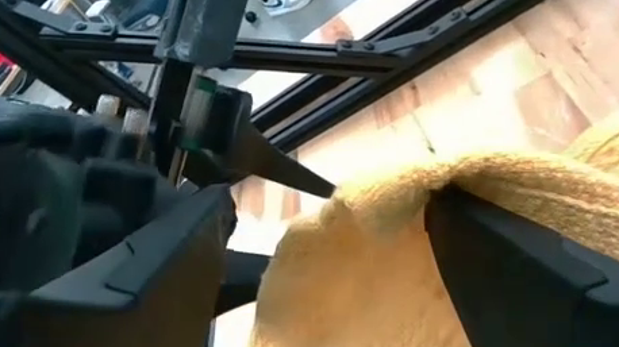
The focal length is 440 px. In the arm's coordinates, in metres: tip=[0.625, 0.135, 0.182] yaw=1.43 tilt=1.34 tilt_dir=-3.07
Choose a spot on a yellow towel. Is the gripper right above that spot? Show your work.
Yellow towel: pixel (398, 193)
Where the gripper would land: (329, 207)
Offset right in the picture ≈ 0.019 m
Offset up in the picture ≈ -0.007 m (as if seen from straight overhead; perspective puts the point's pixel above the landing spot)
Picture right, in the arm's axes = (cos(yaw), sin(yaw)) = (cos(1.43), sin(1.43)) = (0.140, 0.990)
Picture up, in the arm's axes = (-sin(yaw), cos(yaw)) = (-0.990, 0.140)
Move = offset right × picture right + offset up × picture up = 0.019 × (0.140, 0.990) + (-0.007) × (-0.990, 0.140) = (0.010, 0.018) m
Target = tip + move = (0.625, 0.135) + (0.010, 0.018) = (0.635, 0.153) m
Distance to move = √(0.010² + 0.018²) = 0.021 m
Lined up (within 0.02 m)? 0.021 ≥ 0.02, so no
